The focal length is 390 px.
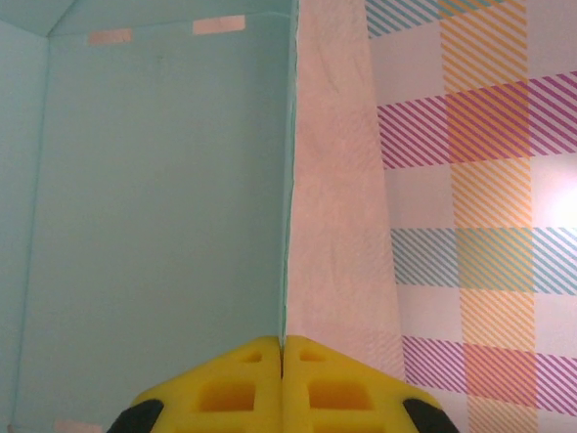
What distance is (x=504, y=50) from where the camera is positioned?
1.453 feet

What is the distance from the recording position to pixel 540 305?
0.502 m

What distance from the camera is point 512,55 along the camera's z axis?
0.440 meters

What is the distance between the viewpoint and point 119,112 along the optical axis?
0.165m

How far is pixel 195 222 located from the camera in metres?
0.160

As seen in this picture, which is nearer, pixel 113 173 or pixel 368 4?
pixel 113 173

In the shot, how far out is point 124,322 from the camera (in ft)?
0.528

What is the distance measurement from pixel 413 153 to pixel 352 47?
168 mm

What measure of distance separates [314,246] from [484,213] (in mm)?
280

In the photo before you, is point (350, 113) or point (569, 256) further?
point (569, 256)

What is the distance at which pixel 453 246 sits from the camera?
533mm

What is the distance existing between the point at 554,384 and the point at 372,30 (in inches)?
20.78

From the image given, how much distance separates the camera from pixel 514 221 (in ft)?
1.601

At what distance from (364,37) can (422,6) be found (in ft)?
0.269

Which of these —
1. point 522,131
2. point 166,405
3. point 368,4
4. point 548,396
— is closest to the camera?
point 166,405

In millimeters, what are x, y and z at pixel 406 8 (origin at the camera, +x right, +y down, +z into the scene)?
(146, -258, 476)

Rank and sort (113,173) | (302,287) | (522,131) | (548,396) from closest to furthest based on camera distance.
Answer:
(113,173) → (302,287) → (522,131) → (548,396)

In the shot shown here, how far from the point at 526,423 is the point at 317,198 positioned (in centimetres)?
48.5

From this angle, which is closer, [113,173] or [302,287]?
[113,173]

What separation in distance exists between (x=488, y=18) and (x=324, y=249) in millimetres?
333

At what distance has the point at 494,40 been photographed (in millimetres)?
445

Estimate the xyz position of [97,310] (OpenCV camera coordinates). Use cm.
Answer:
(-8.3, 4.1, 16.4)

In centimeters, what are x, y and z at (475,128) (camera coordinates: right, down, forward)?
(23.1, -10.9, 47.9)
